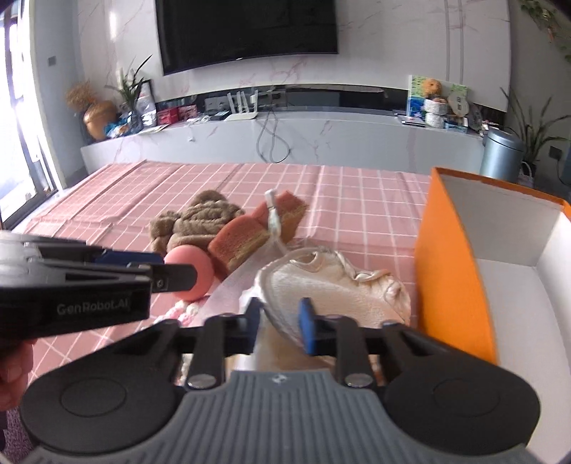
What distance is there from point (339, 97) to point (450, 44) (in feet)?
2.766

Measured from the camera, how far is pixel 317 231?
1.180 ft

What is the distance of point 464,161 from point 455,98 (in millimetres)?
396

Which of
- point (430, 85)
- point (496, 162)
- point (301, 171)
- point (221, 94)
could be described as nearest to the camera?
point (301, 171)

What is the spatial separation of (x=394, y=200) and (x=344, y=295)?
277 mm

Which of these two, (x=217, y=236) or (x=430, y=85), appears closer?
(x=217, y=236)

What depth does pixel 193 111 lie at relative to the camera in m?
1.722

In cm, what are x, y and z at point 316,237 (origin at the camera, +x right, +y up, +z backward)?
(4.5, 0.5, -35.2)

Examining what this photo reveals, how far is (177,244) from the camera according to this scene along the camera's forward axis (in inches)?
10.37

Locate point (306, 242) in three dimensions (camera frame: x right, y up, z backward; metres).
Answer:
(0.031, -0.002, -0.343)

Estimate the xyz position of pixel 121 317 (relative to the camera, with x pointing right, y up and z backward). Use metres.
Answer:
(-0.067, -0.032, -0.094)

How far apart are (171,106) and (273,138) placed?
3.069ft

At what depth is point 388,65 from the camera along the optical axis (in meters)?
1.256

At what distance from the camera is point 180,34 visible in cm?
128.1

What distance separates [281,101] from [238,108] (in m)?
0.289

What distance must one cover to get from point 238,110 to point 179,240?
159.3 cm

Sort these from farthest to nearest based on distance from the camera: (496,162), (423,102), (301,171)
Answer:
1. (423,102)
2. (496,162)
3. (301,171)

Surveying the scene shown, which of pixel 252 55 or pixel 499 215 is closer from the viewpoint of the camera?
pixel 499 215

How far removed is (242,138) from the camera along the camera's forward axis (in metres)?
1.520

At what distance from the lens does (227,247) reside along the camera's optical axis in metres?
0.242

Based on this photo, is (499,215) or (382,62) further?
(382,62)

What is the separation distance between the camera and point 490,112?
46.74 inches

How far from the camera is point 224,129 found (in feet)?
4.946
